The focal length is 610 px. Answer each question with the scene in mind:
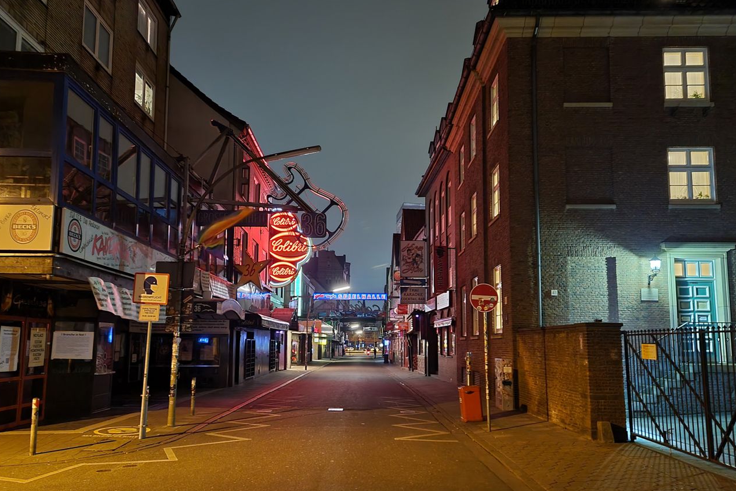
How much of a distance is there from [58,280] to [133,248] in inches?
136

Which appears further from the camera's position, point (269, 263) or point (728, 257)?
point (269, 263)

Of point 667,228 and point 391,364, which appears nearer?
point 667,228

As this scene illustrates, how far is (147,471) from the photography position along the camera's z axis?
9.20m

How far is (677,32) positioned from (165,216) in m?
16.6

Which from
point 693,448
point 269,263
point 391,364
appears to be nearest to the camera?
point 693,448

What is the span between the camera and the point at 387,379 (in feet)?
116

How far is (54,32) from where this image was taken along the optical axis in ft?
48.7

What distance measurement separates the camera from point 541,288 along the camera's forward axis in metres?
17.4

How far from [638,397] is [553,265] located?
5.91m

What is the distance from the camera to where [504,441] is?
12.0 m

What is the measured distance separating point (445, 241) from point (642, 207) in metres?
14.6

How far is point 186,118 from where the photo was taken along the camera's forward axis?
2828 centimetres

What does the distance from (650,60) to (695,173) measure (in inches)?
145

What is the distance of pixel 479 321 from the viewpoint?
73.5 ft

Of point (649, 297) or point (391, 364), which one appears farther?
point (391, 364)

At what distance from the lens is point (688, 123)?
18.4m

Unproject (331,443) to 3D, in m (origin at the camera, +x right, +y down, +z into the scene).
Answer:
(-0.71, 3.84, 11.85)

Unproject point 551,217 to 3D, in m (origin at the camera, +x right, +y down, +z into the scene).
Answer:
(5.34, -0.80, 17.84)

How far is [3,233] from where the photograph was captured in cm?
1156

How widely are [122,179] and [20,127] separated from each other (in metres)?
3.34

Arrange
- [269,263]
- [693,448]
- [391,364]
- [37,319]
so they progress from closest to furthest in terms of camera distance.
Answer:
[693,448]
[37,319]
[269,263]
[391,364]

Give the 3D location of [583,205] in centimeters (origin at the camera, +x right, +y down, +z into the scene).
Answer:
(628, -116, 1787)
